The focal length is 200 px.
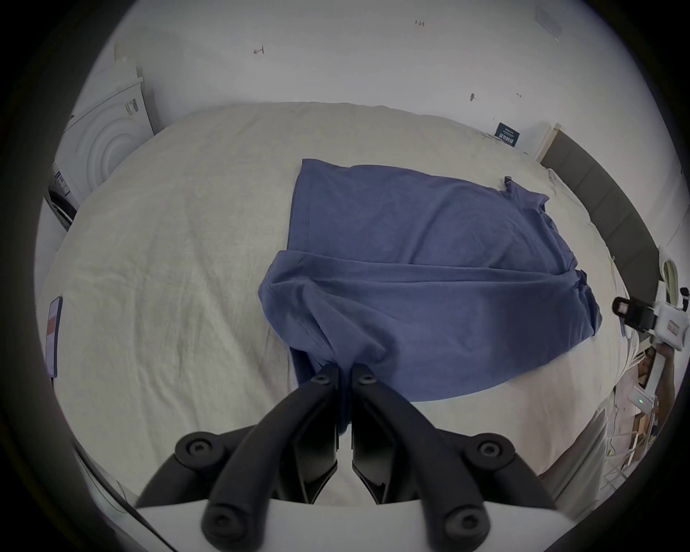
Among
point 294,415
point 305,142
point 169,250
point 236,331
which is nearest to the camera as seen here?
point 294,415

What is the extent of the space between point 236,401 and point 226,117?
31.75 inches

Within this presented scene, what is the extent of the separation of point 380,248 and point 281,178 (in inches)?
7.58

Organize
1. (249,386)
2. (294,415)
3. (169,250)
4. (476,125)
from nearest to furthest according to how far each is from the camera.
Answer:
(294,415), (249,386), (169,250), (476,125)

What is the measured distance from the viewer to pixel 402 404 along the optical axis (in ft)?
0.22

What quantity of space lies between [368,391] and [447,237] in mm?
239

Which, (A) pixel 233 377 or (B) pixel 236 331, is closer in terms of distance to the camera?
(A) pixel 233 377

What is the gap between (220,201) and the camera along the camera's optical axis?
24.8 cm

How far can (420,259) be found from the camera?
0.743ft

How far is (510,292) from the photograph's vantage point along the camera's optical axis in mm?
207

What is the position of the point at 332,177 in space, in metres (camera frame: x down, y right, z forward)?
(-0.151, -0.020, 0.287)

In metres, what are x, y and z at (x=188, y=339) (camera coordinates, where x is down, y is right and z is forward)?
(0.062, -0.155, 0.156)

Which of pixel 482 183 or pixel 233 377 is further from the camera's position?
pixel 482 183

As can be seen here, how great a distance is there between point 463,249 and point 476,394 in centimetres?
18.2

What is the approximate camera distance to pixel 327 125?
435 millimetres

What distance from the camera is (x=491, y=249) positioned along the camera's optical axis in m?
0.25

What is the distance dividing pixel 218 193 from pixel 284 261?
0.19 meters

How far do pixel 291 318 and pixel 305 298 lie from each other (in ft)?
0.06

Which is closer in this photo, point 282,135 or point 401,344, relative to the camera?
point 401,344

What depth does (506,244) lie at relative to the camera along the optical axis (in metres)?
0.27

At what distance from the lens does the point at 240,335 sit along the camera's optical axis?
168mm

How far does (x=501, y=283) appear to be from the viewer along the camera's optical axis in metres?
0.21

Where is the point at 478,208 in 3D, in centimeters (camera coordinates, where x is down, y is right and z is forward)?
(-12.3, 23.9, 30.2)
